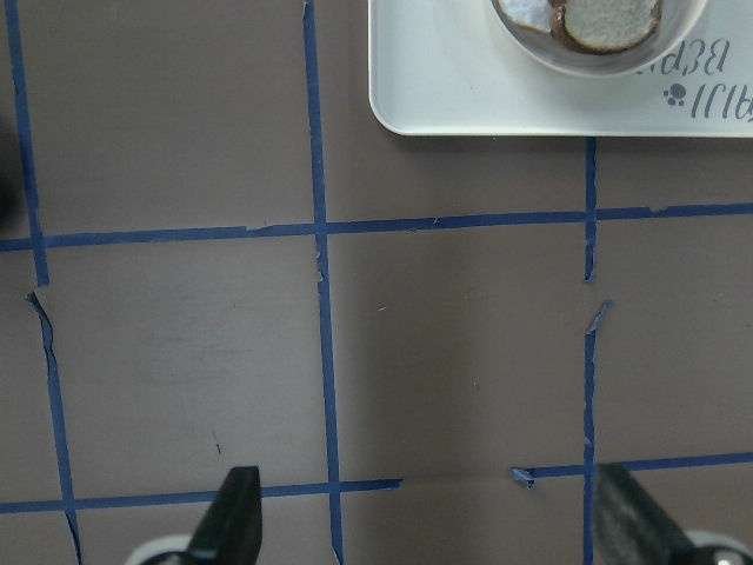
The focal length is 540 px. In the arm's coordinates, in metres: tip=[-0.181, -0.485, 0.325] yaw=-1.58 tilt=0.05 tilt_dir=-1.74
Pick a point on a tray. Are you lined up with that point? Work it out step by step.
Tray: at (448, 73)
Going straight down, the gripper lands at: (375, 306)
Error right in the image ≈ 0.064 m
Error up in the image ≈ 0.203 m
Image right, in the arm's axes = (cos(yaw), sin(yaw)) = (cos(-1.58), sin(-1.58)) = (-0.009, -1.000)
Image up, in the arm's axes = (-sin(yaw), cos(yaw)) = (1.000, -0.009)
Move = error right · image right + error up · image up = 0.064 · (-0.009, -1.000) + 0.203 · (1.000, -0.009) = (0.202, -0.066) m
Goal = tip + move = (-0.181, -0.485) + (0.202, -0.066) = (0.021, -0.551) m
Length of the move = √(0.202² + (-0.066)²) = 0.213 m
Lined up (within 0.02 m)? 0.213 ≥ 0.02, so no
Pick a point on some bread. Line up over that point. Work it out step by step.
Bread: at (592, 26)
Going straight down, the gripper lands at: (375, 306)
Error right in the image ≈ 0.168 m
Error up in the image ≈ 0.227 m
Image right, in the arm's axes = (cos(yaw), sin(yaw)) = (cos(-1.58), sin(-1.58)) = (-0.009, -1.000)
Image up, in the arm's axes = (-sin(yaw), cos(yaw)) = (1.000, -0.009)
Move = error right · image right + error up · image up = 0.168 · (-0.009, -1.000) + 0.227 · (1.000, -0.009) = (0.225, -0.170) m
Goal = tip + move = (-0.181, -0.485) + (0.225, -0.170) = (0.044, -0.655) m
Length of the move = √(0.225² + (-0.170)²) = 0.282 m
Lined up already (within 0.02 m)? 0.282 ≥ 0.02, so no
